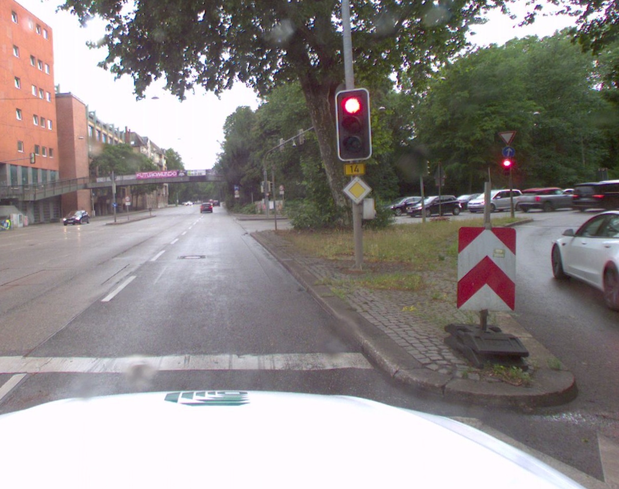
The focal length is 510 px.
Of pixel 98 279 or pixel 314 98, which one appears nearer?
pixel 98 279

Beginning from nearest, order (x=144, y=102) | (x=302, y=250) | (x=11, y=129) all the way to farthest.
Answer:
(x=302, y=250), (x=144, y=102), (x=11, y=129)

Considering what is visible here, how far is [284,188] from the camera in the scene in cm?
5376

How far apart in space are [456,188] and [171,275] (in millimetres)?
65166

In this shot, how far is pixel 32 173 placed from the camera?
192 feet

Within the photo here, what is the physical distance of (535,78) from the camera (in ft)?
220

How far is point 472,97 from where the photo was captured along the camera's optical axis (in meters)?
59.9

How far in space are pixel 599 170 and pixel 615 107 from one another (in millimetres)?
41089

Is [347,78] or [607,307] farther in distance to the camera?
[347,78]

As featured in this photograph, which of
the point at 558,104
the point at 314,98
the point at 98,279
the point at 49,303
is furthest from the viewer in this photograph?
the point at 558,104

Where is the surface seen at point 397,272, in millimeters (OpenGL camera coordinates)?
(1409, -450, -9496)

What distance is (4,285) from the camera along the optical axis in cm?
927

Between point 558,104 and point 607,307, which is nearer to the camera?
point 607,307

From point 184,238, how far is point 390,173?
46729 mm

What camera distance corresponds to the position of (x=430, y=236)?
18.0 metres

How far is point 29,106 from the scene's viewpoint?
57.9m

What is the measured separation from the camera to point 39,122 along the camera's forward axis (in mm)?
60673

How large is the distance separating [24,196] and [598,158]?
68.8 meters

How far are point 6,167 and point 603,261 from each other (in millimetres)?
59287

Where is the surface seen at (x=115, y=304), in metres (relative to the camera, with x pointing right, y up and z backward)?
(-2.99, -0.92, -7.41)

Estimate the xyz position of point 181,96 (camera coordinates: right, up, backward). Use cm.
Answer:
(-650, 735, -2439)

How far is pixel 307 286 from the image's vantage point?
8.94 metres

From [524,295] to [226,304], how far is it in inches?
187
